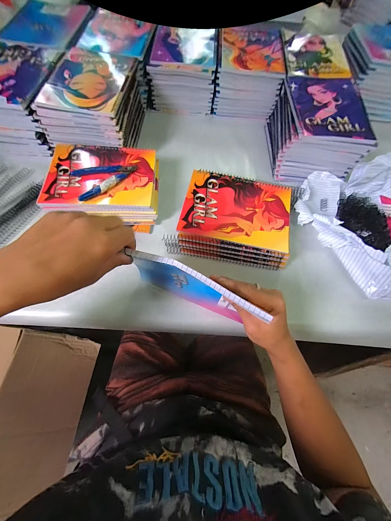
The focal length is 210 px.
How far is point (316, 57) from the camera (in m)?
0.506
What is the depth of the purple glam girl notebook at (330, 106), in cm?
43.5
